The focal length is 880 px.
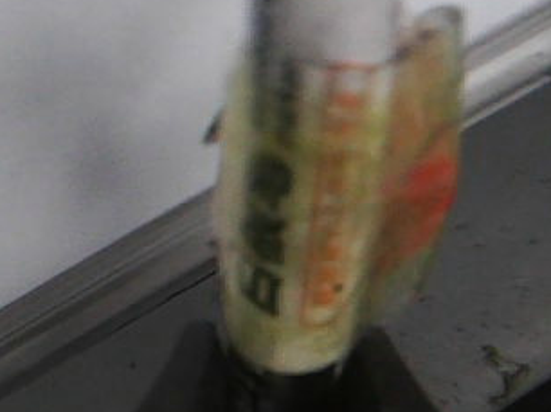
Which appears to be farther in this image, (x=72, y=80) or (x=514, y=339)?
(x=514, y=339)

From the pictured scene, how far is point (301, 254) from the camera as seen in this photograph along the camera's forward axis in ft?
0.301

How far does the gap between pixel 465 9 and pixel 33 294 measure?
12.6 centimetres

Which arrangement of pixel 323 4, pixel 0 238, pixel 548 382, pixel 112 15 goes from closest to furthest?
pixel 323 4 → pixel 112 15 → pixel 0 238 → pixel 548 382

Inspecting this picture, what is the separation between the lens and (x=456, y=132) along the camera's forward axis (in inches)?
4.04

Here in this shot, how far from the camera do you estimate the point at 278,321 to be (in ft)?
0.316

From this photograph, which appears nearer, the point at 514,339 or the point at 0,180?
the point at 0,180

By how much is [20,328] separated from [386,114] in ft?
0.527

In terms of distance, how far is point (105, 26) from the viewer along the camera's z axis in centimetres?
18.1

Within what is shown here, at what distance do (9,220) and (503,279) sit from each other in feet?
2.959

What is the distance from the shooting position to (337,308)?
0.097 m

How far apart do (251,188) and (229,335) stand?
0.021 metres

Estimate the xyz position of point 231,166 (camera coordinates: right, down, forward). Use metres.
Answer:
(-0.005, -0.004, 0.092)

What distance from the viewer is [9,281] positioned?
0.216 m

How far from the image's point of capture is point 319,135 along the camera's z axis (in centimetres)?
8.5

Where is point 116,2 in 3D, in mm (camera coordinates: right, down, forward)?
(-32, -41, 178)

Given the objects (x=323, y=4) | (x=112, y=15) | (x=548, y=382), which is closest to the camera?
(x=323, y=4)

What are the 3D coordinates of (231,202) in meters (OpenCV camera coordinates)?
(-0.005, 0.000, 0.094)

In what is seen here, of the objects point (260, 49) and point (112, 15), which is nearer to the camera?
point (260, 49)

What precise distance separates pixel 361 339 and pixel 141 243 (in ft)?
0.401

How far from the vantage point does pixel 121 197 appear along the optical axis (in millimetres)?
210

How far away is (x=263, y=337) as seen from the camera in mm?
98

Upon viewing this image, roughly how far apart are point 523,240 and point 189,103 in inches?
35.40
